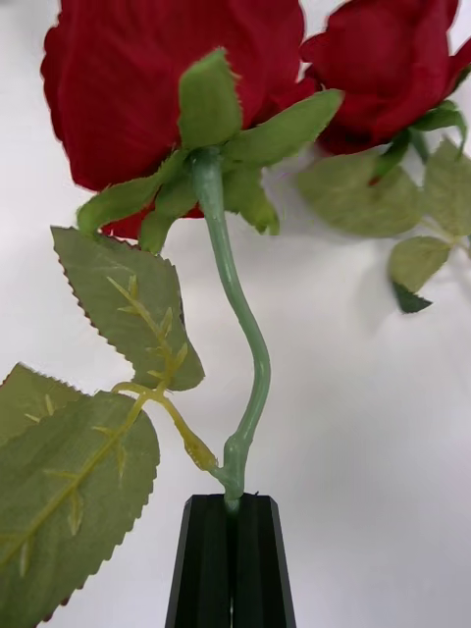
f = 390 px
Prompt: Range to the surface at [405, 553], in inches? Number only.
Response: 8.9

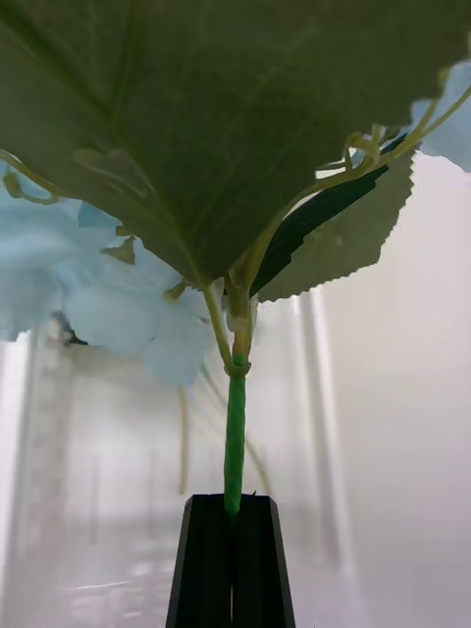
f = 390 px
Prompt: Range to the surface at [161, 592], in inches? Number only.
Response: 12.7

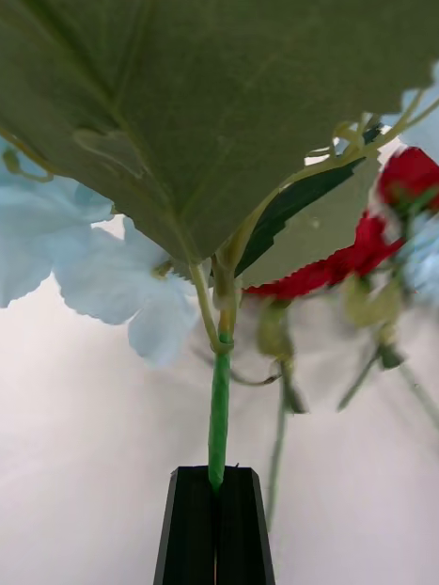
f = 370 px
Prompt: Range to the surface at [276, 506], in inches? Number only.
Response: 12.4

